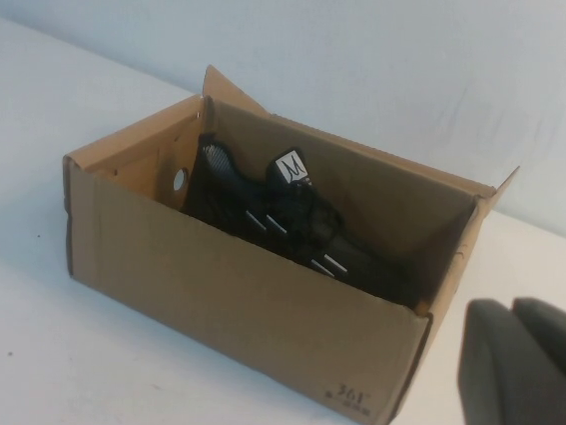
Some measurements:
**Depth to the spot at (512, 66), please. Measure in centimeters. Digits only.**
73.5

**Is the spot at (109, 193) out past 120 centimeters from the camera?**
No.

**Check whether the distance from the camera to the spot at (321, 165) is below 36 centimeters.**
No.

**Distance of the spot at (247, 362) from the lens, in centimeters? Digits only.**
51.5

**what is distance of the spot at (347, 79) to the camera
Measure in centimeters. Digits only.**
84.4

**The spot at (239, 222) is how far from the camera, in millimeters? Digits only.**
607

